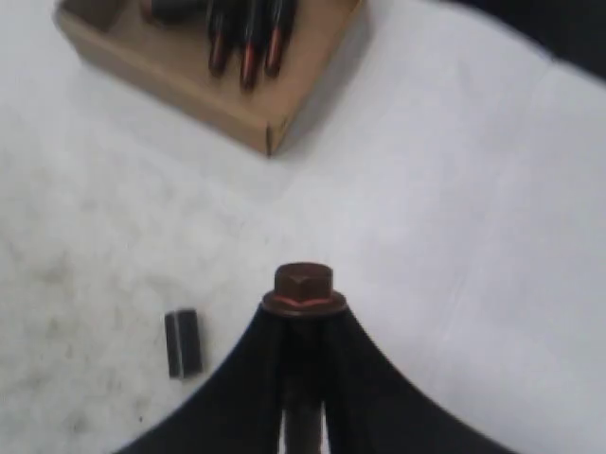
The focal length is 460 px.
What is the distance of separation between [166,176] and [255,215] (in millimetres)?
63

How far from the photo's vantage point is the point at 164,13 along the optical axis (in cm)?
32.0

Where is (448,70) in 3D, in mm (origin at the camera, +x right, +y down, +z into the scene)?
(104, -98, 338)

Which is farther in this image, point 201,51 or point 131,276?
point 201,51

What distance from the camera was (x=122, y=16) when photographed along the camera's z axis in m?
0.33

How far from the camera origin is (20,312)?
0.895 ft

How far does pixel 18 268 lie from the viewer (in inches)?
11.03

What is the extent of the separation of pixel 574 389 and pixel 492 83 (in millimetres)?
207

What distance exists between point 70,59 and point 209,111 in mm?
115

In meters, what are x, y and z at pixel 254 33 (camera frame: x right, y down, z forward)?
(-0.034, -0.117, 0.316)

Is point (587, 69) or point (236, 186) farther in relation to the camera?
point (587, 69)

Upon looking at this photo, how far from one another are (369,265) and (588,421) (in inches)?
6.05

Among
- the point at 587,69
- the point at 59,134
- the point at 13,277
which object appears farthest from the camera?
the point at 587,69

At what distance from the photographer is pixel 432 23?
34.7cm

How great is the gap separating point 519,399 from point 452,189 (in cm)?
13.3

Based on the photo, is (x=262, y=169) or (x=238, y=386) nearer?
(x=238, y=386)

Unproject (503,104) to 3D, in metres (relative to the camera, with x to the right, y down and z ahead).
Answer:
(0.141, -0.072, 0.333)

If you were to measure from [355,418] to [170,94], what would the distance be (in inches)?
10.39

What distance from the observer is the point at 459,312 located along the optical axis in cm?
28.8

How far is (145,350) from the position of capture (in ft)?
0.89

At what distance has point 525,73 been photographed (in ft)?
1.12

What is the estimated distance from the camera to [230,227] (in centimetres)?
29.6

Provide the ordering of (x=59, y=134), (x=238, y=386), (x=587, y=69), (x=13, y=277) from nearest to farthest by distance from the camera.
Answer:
(x=238, y=386) → (x=13, y=277) → (x=59, y=134) → (x=587, y=69)
